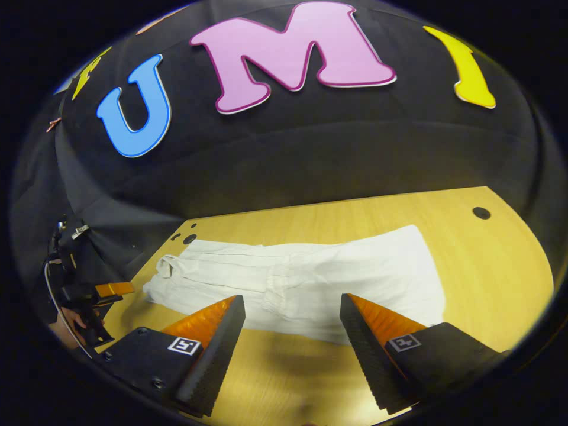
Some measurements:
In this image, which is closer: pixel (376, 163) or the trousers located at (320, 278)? the trousers located at (320, 278)
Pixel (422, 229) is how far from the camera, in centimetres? 31.3 cm
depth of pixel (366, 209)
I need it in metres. 0.431 m
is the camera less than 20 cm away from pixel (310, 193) nope
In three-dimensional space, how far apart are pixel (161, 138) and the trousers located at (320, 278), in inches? 21.3 in
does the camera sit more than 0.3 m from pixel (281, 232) yep
